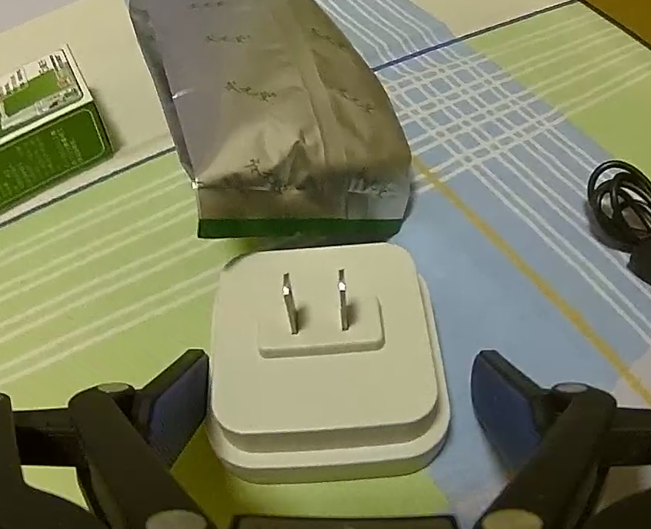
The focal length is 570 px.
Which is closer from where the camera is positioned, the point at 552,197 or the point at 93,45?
the point at 552,197

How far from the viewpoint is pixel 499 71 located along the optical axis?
10.05 inches

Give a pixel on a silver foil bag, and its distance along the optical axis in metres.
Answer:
(274,99), 0.174 metres

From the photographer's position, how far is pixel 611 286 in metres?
0.182

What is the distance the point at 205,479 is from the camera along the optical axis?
0.148m

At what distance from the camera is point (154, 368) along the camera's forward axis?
0.562 feet

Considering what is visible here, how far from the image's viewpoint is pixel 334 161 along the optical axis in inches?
6.76

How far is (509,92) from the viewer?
0.246 metres

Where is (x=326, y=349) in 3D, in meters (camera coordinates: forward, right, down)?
(0.140, 0.000, 0.021)

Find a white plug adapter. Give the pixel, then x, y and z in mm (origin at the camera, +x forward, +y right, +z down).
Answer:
(326, 369), at (138, 0, 25)

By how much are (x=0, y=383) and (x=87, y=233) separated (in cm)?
6.6

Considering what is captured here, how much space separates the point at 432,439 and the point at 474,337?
0.046m

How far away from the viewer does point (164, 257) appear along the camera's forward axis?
0.197 meters

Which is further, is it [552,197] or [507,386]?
[552,197]

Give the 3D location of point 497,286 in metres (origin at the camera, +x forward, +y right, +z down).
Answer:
(0.185, 0.057, 0.008)

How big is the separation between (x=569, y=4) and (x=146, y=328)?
0.295 meters

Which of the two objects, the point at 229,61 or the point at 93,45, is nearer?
the point at 229,61

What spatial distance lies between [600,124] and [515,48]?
65mm

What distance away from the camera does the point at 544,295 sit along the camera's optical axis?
18.1 centimetres
